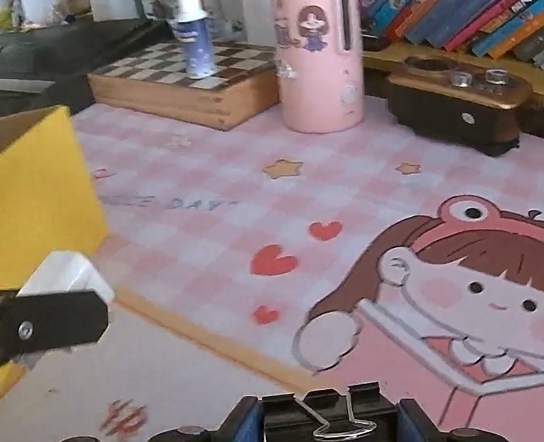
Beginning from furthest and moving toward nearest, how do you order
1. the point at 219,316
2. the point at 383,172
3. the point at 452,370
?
the point at 383,172, the point at 219,316, the point at 452,370

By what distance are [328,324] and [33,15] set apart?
1.210m

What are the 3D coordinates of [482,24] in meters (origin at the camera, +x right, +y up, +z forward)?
(0.238, 0.239, 0.529)

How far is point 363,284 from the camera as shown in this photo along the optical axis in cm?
32.5

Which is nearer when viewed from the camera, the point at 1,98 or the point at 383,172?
the point at 383,172

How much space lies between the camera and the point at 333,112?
0.494 meters

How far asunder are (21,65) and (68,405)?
79.9cm

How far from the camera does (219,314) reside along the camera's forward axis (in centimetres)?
32.1

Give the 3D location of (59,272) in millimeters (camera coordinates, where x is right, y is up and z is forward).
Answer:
(-79, -17, 175)

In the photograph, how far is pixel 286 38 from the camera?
0.463m

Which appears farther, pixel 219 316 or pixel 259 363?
pixel 219 316

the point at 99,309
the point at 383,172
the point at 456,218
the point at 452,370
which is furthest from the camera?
the point at 383,172

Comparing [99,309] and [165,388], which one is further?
[165,388]

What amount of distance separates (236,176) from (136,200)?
0.311ft

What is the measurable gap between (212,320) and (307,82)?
0.868 ft

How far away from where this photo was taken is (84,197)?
0.382m

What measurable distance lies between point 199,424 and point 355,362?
3.72 inches

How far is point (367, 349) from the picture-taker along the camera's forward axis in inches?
11.03

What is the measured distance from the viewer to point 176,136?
0.550m

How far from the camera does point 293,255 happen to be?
36.0 centimetres

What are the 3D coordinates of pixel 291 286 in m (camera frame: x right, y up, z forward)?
(0.013, -0.043, 0.333)

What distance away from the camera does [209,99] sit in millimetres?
534

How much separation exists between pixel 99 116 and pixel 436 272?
508 mm
